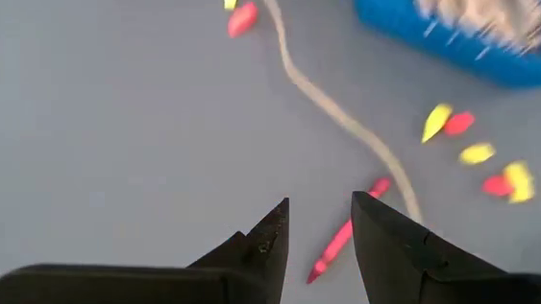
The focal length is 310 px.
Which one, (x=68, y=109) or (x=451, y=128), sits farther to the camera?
(x=68, y=109)

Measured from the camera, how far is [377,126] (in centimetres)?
22.5

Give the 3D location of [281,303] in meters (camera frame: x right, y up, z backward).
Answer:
(0.008, -0.111, -0.225)

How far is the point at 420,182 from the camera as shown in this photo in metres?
0.216

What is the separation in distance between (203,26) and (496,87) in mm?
227

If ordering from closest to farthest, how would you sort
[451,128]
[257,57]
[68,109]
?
[451,128], [257,57], [68,109]

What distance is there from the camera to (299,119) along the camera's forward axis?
0.771 ft

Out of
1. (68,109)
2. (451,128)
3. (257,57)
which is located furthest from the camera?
(68,109)

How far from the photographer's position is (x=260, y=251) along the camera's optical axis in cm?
6.4

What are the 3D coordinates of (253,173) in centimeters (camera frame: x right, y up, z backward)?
(-1.3, -1.6, -23.7)

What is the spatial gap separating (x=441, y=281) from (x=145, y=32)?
0.914 feet

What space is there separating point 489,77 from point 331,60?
111mm

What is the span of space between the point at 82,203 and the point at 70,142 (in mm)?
53

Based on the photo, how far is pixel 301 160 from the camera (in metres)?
0.232

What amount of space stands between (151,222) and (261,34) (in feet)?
0.566

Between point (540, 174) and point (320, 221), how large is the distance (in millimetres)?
155

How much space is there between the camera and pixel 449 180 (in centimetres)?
21.3

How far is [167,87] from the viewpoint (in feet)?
0.838

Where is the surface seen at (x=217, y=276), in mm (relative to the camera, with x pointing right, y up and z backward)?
(-6, -14, -35)

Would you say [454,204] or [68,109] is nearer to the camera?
[454,204]

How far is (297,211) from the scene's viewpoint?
0.229 metres

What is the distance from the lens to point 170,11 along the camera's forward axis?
0.858 feet

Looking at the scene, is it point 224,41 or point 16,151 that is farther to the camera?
point 16,151
